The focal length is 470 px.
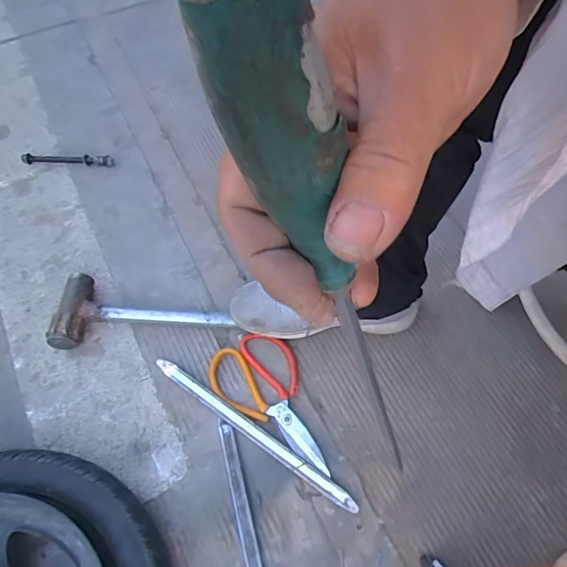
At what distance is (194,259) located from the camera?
0.699 meters

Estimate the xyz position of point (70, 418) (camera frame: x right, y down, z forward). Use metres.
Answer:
(-0.262, 0.166, 0.583)

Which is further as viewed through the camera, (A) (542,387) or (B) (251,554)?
(A) (542,387)

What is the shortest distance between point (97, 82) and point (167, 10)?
26.4cm

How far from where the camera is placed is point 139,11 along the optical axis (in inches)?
39.78

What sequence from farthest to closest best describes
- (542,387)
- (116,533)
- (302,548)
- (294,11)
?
(542,387), (302,548), (116,533), (294,11)

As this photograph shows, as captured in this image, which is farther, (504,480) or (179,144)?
(179,144)

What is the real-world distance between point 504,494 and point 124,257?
58.7 cm

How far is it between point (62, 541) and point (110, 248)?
15.29 inches

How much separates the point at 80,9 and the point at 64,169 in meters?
0.445

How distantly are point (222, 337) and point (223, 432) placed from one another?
128mm

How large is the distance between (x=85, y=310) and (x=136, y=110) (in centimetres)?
41.6

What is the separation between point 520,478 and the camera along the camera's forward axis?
1.823 feet

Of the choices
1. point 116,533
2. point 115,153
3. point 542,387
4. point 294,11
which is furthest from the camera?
point 115,153

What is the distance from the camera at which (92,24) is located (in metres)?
0.982

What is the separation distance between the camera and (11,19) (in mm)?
982

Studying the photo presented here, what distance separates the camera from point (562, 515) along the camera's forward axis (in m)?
0.534

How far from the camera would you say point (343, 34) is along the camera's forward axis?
13.9 cm

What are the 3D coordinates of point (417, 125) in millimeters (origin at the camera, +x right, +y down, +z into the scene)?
(35, -42, 126)

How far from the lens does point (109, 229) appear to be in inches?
28.49

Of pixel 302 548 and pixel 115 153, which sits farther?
pixel 115 153

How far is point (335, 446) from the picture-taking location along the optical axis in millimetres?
570

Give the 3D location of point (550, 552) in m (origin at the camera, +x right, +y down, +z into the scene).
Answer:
(0.290, 0.293, 0.515)
